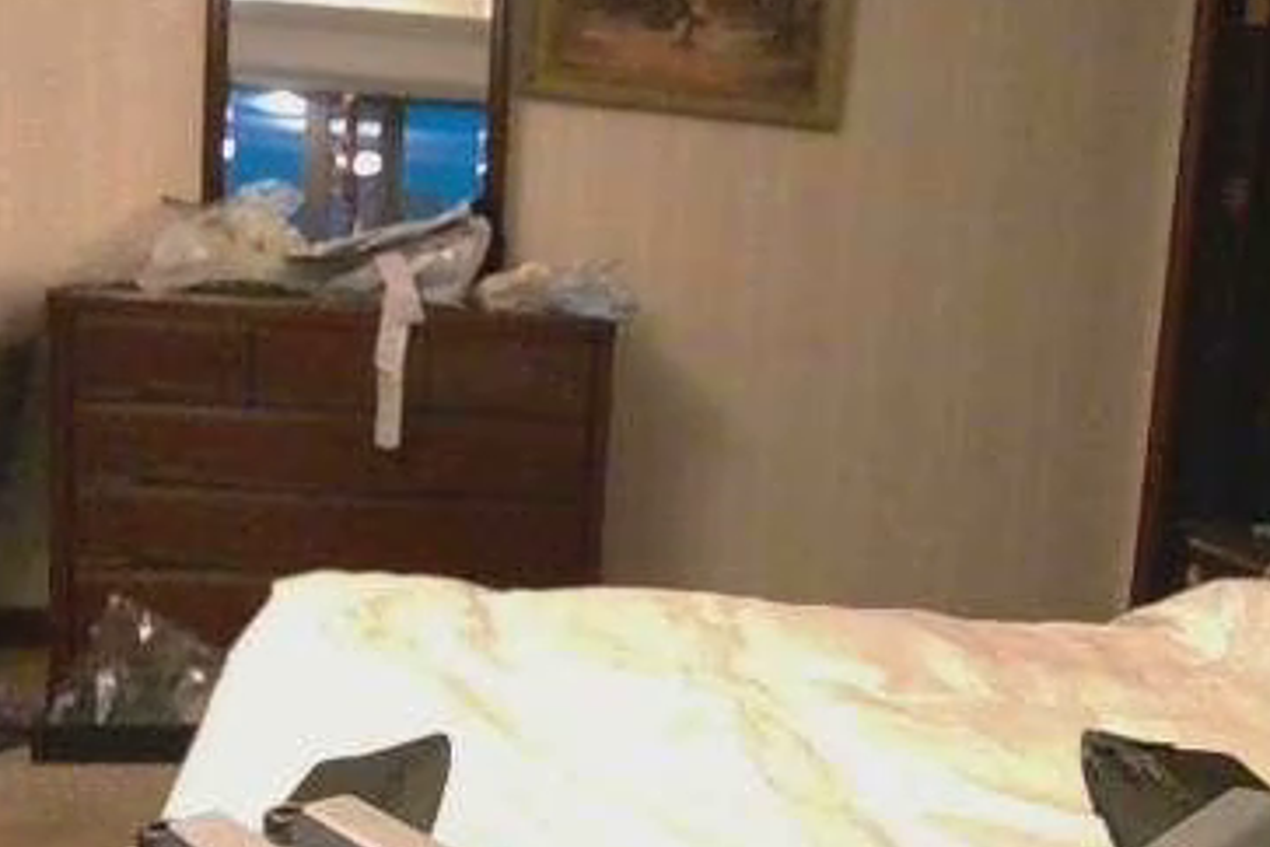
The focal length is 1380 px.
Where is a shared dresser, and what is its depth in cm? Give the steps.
Location: (327, 442)
Edge pixels: (50, 488), (603, 488)
Apparent size = 603 - 50 = 553 px
True size ~ 116.7 cm
Depth = focal length * true size / apparent size = 1380 * 116.7 / 553 = 291.2 cm
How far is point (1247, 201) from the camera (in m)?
3.660
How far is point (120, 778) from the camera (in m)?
2.571
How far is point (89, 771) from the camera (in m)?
2.598
